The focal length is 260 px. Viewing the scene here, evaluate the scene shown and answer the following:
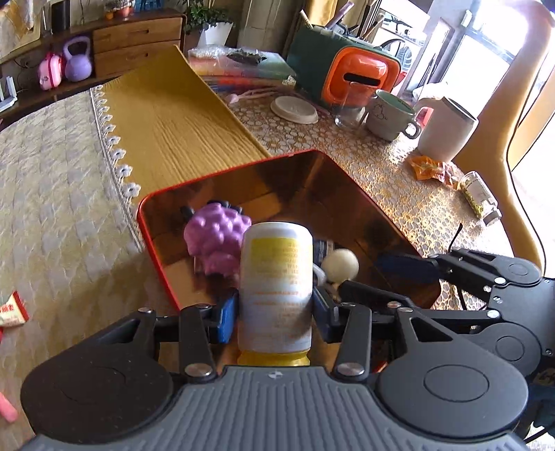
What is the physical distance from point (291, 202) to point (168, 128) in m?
0.20

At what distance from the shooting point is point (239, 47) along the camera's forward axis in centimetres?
134.3

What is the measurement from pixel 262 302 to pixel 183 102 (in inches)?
14.10

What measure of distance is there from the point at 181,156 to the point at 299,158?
0.475 ft

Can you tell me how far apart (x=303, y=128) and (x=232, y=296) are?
1.103ft

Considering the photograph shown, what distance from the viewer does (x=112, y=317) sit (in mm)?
169

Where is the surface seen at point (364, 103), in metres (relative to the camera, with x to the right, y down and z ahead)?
(0.168, -0.238, 0.424)

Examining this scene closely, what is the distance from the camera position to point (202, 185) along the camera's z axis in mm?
190

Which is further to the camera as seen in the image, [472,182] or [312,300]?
[472,182]

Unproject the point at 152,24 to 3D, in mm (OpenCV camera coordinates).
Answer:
(-649, -1095, 928)

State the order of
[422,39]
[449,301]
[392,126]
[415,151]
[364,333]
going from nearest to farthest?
[364,333] → [449,301] → [392,126] → [415,151] → [422,39]

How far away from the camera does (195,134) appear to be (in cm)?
31.9

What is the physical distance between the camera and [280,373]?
59mm

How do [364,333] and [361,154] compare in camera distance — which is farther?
[361,154]

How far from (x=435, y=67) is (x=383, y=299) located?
282.7 cm

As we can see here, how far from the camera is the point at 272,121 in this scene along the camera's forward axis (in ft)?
1.25

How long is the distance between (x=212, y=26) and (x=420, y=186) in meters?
1.44

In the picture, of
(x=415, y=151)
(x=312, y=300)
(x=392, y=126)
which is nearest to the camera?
(x=312, y=300)

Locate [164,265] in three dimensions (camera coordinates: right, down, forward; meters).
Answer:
(-0.092, 0.029, 0.202)

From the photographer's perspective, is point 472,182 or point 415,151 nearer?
point 472,182

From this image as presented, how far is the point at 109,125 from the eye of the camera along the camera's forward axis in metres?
0.29

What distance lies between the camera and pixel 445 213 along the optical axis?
1.172 feet

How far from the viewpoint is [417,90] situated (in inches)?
79.58
